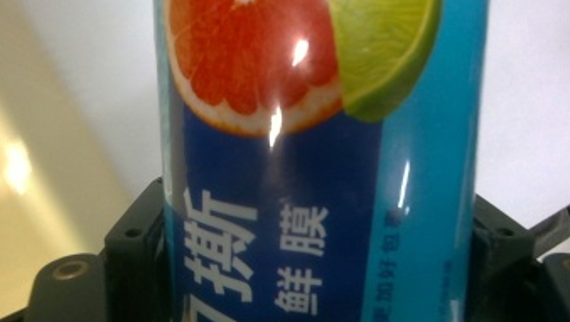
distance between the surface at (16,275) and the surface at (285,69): 0.319 m
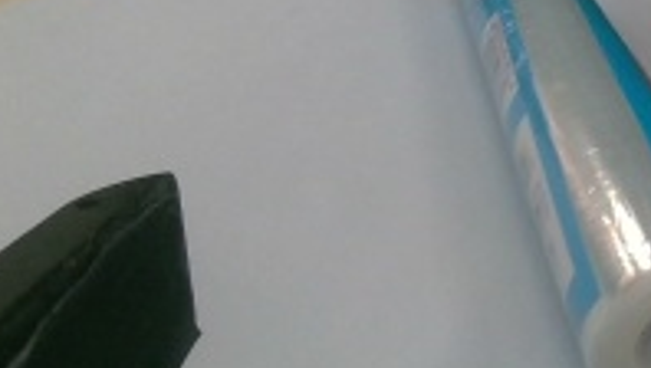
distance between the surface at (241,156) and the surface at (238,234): 0.049 m
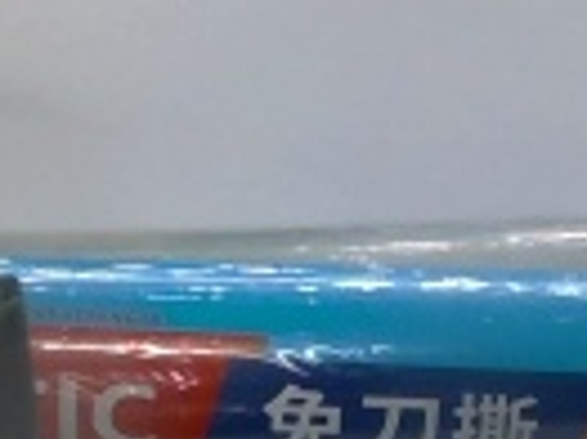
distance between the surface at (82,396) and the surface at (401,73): 0.224 m
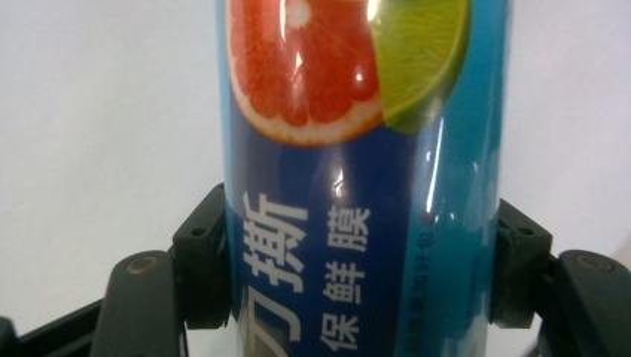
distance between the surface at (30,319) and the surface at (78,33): 0.122 m
